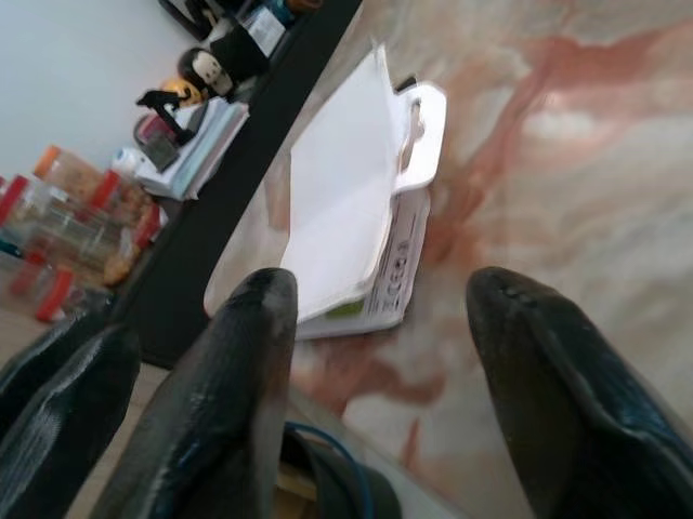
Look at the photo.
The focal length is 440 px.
farthest of the spot at (33, 158) and the spot at (436, 130):
spot at (33, 158)
camera range to the spot at (231, 92) (inches):
40.1
estimated 3D distance, the spot at (225, 184) to the spot at (436, 130) (inches):
32.1
